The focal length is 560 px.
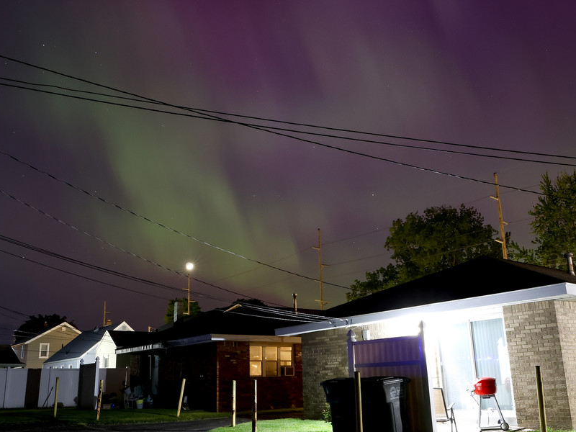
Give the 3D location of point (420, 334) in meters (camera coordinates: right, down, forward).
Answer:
(2.39, 2.15, 10.13)

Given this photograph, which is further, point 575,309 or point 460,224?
point 460,224

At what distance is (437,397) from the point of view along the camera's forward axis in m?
11.4

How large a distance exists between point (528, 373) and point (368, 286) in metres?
34.6

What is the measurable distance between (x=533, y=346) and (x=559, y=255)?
82.5ft

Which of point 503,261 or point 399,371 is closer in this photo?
point 399,371

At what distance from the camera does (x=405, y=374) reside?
1018cm

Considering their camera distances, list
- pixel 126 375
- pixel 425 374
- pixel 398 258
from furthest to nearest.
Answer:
pixel 398 258 → pixel 126 375 → pixel 425 374

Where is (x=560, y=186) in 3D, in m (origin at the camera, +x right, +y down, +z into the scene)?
(16.32, -1.74, 33.44)

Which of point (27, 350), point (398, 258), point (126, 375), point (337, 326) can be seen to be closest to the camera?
point (337, 326)

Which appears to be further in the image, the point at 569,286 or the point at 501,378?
the point at 501,378

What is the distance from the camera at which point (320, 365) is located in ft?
54.0

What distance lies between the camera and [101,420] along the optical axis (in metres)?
18.5

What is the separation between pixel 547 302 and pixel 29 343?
191 ft

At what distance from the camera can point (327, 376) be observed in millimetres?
16070

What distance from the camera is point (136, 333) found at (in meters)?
33.0

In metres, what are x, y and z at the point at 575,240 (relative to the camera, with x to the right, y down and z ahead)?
(17.08, 1.48, 33.15)

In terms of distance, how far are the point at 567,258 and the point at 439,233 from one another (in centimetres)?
2912

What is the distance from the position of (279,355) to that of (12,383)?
14227mm

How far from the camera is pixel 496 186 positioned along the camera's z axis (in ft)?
103

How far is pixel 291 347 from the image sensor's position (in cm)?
2441

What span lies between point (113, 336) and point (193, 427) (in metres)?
17.3

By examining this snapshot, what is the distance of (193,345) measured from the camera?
960 inches
